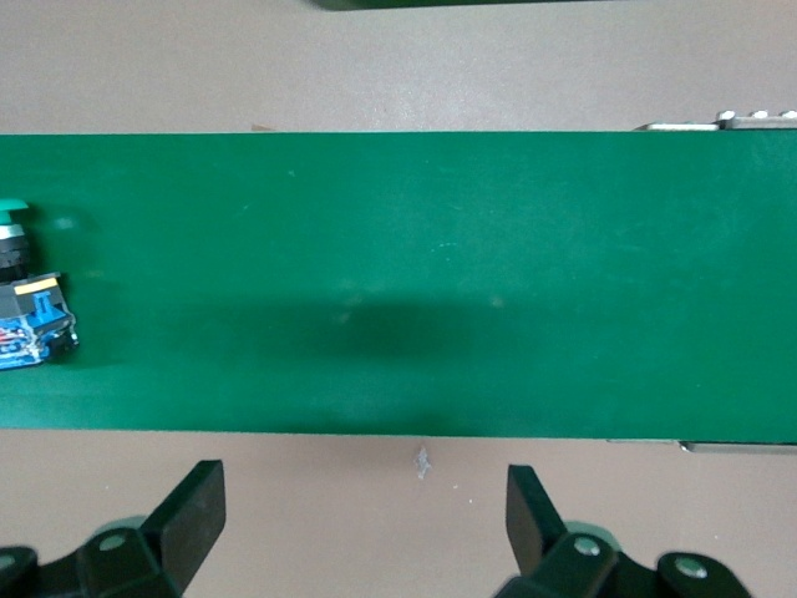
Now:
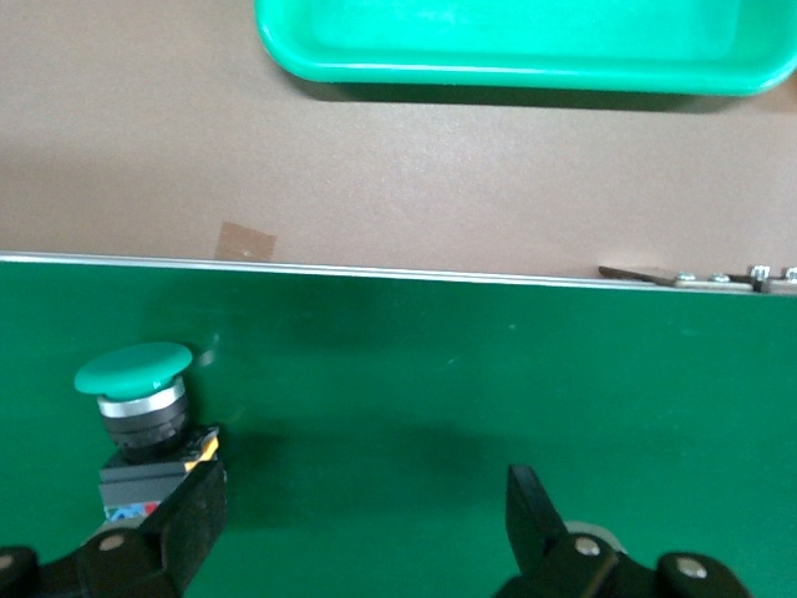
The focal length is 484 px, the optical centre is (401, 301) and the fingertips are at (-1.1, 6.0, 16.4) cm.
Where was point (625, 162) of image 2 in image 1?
[609, 48]
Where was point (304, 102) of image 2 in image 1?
[319, 14]
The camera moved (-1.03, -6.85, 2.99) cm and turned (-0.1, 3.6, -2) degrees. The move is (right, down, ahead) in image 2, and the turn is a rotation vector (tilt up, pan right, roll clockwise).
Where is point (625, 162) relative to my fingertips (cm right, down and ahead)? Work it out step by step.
Match in image 1: (609, 48)
Lens distortion: small
Corrected for the turn = (609, 48) rotated by (0.1, -3.6, 2) degrees = (582, 60)
Disparity in y = 60 - 162 = -102 px
Pixels from centre = 60 - 301 = -241 px
Depth = (focal length · move down - pixels from centre · move ahead) / disparity = (484 · (-6.85) - (-241) · 2.99) / (-102) = (-3315.4 - (-720.59)) / (-102) = -2594.81 / (-102) = 25.4 cm
Right of the camera = (x - centre x) · depth / focal length = (625 - 401) · 25.4 / 484 = 11.8 cm
Down from the camera = (y - centre y) · depth / focal length = (162 - 301) · 25.4 / 484 = -7.3 cm
Offset = (right, down, depth) - fingertips = (11.8, -7.3, 25.4) - (-1.1, 6.0, 16.4) = (12.9, -13.3, 9.0) cm
Would the fingertips close on that exact spot? no
